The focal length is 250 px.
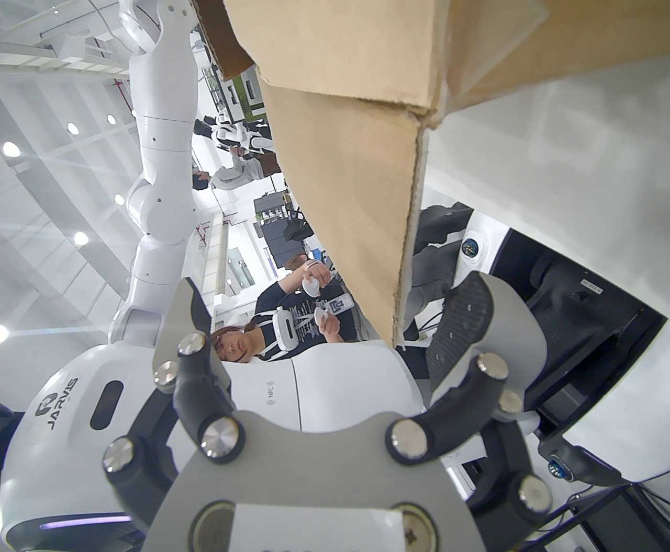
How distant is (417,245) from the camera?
817 millimetres

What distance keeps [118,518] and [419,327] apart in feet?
3.310

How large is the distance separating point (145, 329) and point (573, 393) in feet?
3.154

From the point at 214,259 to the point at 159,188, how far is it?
792.8 centimetres

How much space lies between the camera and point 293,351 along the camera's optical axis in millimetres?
926

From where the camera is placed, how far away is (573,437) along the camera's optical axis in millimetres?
478

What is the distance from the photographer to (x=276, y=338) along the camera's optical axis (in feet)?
3.087

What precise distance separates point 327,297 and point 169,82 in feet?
2.736

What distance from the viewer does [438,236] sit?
79.9 centimetres

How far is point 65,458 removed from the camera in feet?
0.845

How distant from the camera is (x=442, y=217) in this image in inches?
30.40

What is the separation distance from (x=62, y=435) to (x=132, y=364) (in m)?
0.119

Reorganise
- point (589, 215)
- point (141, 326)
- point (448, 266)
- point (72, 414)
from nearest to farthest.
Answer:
point (589, 215) → point (72, 414) → point (141, 326) → point (448, 266)

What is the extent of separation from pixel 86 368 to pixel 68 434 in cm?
9.7

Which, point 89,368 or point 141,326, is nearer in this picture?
point 89,368

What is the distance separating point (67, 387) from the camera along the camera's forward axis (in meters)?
0.315

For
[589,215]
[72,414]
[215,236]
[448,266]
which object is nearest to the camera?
[589,215]

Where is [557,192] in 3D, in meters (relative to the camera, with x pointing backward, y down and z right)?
(-0.172, -0.054, 0.174)

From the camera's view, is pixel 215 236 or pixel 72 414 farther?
pixel 215 236

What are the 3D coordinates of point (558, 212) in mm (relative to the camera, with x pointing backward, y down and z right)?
(-177, -41, 179)

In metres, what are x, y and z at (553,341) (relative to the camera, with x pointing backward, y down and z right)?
(-0.536, 0.175, 0.528)

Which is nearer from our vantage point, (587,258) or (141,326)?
(587,258)

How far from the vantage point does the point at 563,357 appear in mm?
517
